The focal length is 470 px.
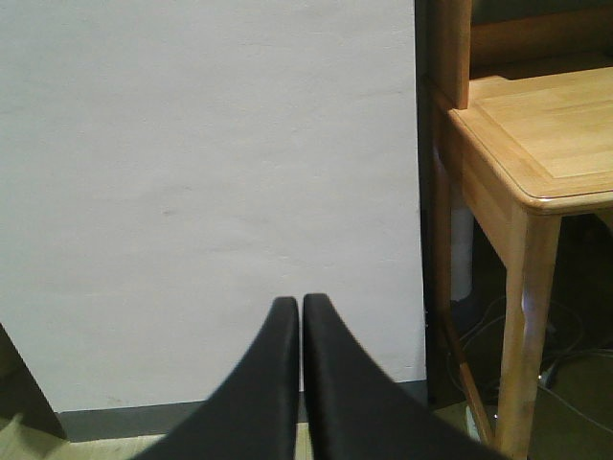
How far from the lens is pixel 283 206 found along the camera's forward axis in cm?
84.6

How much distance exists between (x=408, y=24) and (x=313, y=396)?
0.688 meters

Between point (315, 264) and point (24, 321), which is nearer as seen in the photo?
point (315, 264)

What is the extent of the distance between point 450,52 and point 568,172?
29.0cm

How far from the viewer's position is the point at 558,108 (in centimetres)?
69.8

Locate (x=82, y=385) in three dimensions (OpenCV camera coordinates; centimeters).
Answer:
(-48.0, 39.6, 107.8)

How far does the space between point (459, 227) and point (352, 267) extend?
34.3 cm

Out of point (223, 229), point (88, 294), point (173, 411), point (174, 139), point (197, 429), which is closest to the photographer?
point (197, 429)

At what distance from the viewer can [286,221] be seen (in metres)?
0.862

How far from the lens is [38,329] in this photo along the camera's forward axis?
992 millimetres

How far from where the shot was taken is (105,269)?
36.06 inches

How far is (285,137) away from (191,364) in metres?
0.571

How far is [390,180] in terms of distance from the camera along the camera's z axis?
820mm

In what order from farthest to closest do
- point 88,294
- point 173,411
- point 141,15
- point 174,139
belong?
point 173,411 → point 88,294 → point 174,139 → point 141,15

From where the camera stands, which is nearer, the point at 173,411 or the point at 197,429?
the point at 197,429

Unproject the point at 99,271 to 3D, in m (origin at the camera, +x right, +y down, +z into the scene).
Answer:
(-0.380, 0.119, 0.919)

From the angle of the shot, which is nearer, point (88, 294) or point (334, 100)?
point (334, 100)

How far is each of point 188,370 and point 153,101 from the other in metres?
0.611

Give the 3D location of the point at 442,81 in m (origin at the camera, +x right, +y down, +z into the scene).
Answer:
(0.244, -0.215, 0.801)

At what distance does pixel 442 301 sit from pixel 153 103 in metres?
0.847

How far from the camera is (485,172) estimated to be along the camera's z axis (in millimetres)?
638

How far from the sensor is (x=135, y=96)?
743mm

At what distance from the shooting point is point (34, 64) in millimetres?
717
